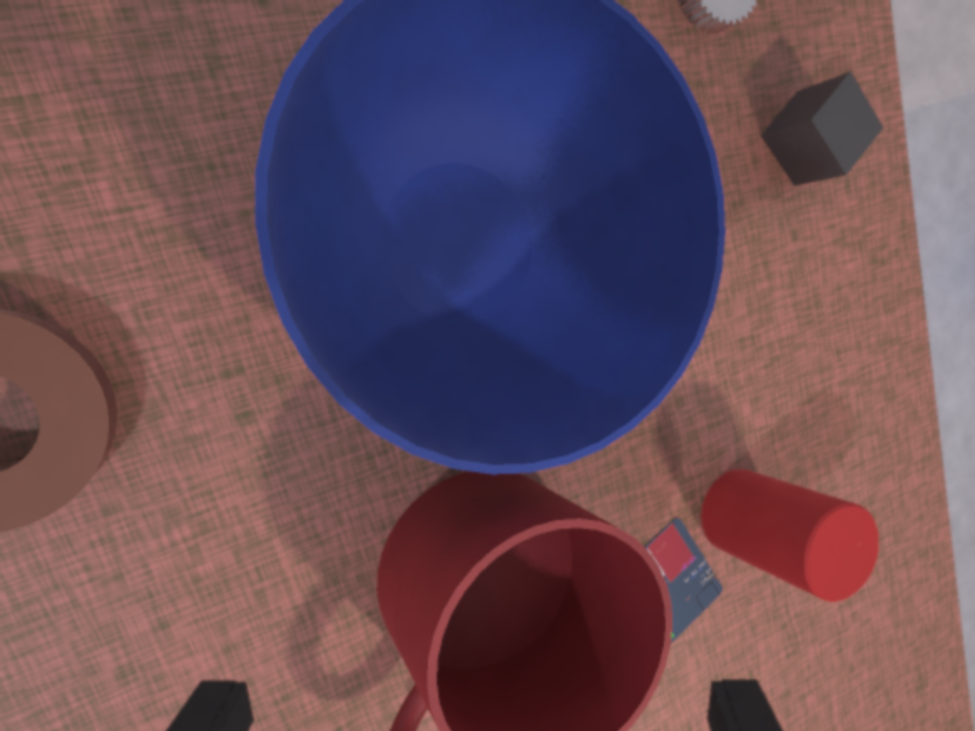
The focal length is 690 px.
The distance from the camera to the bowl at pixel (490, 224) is 11 in.
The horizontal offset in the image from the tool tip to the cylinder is 5 in to the right.
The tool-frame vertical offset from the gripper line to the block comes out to 4 in up.
